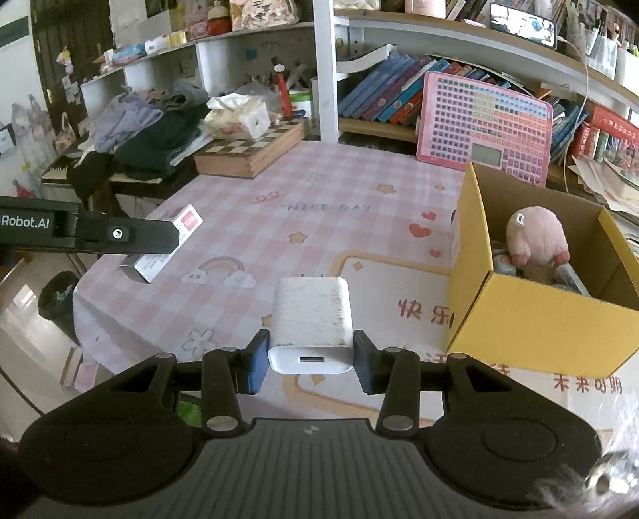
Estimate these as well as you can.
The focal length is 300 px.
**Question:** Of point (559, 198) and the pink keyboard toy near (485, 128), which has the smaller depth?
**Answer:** point (559, 198)

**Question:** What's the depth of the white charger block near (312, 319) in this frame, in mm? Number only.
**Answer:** 135

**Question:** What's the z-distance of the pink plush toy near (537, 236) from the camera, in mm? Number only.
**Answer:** 267

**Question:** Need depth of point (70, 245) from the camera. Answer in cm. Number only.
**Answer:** 8.8

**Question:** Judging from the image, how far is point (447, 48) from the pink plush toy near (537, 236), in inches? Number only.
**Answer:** 25.8

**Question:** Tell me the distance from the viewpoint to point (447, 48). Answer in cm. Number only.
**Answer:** 58.5

